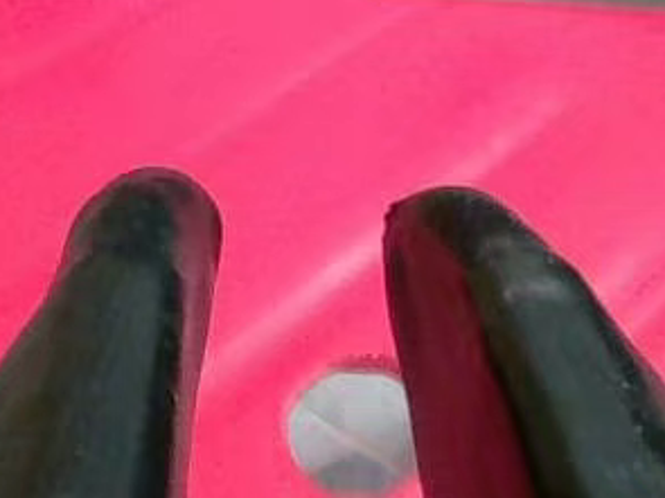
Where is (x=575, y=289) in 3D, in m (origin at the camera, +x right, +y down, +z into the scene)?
(0.019, 0.003, 0.073)

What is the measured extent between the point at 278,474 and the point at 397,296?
0.084 metres

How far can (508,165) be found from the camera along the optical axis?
0.760ft

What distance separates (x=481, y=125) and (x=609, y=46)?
1.96 inches

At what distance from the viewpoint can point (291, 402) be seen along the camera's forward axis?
0.184 metres

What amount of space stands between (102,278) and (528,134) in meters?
0.185

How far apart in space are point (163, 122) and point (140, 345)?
0.169 m

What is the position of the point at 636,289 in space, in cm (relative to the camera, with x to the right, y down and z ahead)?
(6.8, 0.9, 21.6)

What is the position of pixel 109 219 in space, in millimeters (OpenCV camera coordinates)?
(-20, -3, 79)

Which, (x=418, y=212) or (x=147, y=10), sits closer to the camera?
(x=418, y=212)

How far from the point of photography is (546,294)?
0.072 metres

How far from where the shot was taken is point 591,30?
0.261 metres

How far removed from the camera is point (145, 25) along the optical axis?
0.240 meters

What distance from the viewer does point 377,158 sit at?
0.745 ft

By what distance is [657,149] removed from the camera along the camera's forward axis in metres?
0.241

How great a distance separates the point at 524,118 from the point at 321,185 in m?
0.059

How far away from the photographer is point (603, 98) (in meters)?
0.248

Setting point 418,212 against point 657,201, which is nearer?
point 418,212

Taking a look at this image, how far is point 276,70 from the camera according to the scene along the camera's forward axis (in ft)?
0.783

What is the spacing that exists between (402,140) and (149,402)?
0.177m
